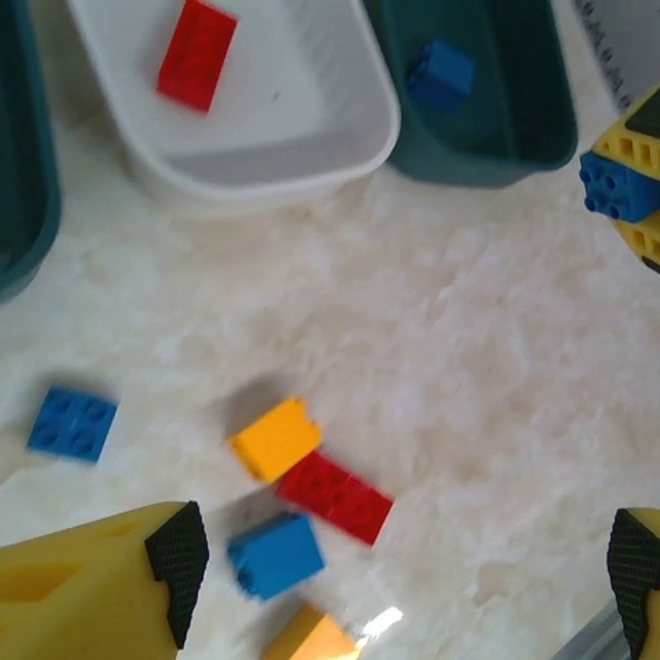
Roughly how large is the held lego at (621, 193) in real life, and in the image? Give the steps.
Physical size: about 4.1 cm
Edge pixels: (579, 175), (657, 209)
Size in pixels = sqrt((657 - 579)^2 + (209 - 175)^2) = 85 px
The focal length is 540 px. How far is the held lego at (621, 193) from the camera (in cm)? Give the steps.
Distance = focal length * physical size / size in pixels = 540 * 4.1 / 85 = 26.0 cm
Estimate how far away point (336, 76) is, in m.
0.36
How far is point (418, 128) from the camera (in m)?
0.34
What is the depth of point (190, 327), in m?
0.32
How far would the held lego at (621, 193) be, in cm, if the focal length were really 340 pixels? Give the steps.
Distance = focal length * physical size / size in pixels = 340 * 4.1 / 85 = 16.4 cm
